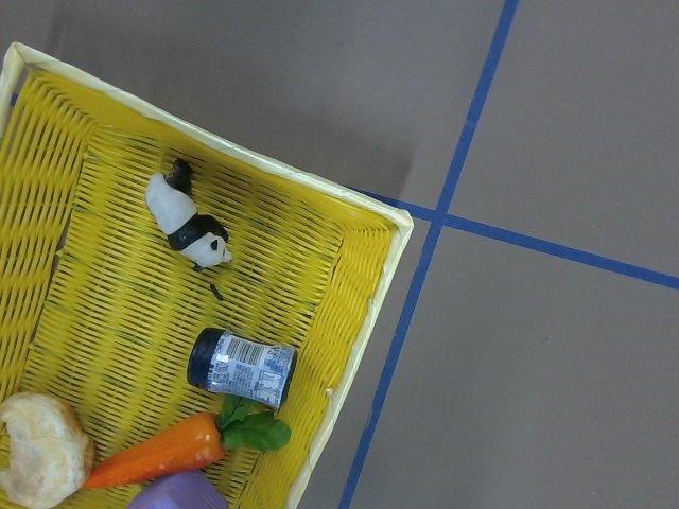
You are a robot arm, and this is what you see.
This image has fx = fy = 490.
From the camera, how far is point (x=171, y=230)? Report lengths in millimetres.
Maybe 356 millimetres.

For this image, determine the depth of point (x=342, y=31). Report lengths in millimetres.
Roughly 378 millimetres from the viewpoint.

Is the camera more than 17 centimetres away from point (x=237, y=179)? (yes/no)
yes

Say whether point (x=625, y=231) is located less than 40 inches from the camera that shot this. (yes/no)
yes

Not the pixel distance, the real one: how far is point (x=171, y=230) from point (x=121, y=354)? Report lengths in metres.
~0.139 metres

